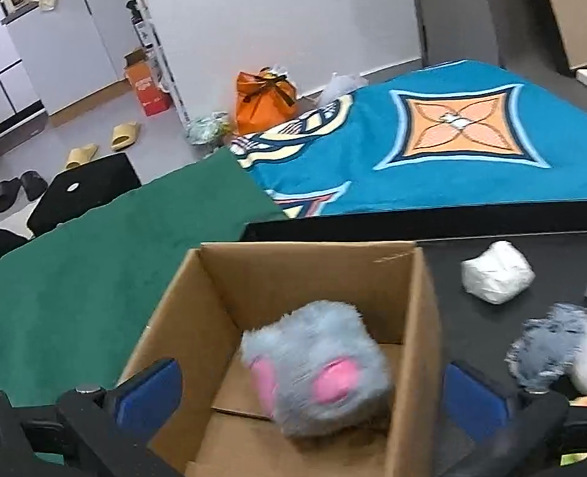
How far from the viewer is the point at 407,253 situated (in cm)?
25.9

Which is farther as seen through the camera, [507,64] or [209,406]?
[507,64]

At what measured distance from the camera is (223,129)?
1.429 metres

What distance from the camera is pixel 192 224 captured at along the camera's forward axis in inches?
20.28

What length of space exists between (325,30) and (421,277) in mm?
1491

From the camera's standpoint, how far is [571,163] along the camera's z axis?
415 millimetres

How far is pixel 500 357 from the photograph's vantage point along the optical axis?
28.8 centimetres

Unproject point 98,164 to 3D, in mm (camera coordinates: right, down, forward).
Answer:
(-588, -226, 1281)

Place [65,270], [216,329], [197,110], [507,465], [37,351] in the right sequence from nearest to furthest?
[507,465]
[216,329]
[37,351]
[65,270]
[197,110]

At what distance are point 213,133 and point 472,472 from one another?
1.423 metres

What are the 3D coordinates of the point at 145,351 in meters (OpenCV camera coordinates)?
(-0.087, 0.065, 0.252)

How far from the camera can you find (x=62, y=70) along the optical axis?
7.563ft

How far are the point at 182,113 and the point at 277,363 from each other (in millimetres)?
1684

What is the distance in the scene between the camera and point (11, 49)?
8.160 ft

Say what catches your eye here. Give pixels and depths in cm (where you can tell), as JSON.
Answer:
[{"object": "grey soft toy", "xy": [317, 342]}, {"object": "box", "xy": [413, 334], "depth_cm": 21.2}]

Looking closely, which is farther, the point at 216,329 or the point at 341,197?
the point at 341,197

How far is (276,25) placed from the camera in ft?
4.834

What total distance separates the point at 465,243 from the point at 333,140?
0.794 ft
